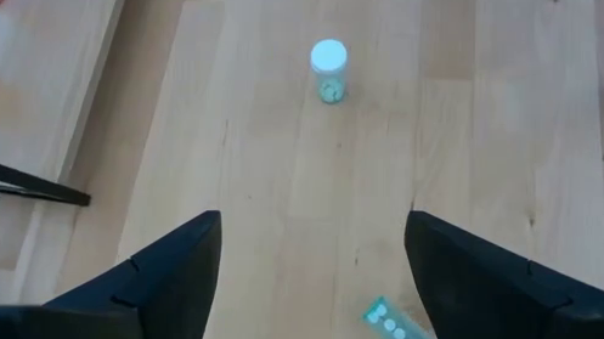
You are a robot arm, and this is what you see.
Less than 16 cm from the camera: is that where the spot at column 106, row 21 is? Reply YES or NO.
NO
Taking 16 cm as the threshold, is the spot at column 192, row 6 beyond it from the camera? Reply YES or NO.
YES
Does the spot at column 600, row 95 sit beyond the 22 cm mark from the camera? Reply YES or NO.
YES
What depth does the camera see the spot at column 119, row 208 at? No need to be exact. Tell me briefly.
The depth is 34 cm.
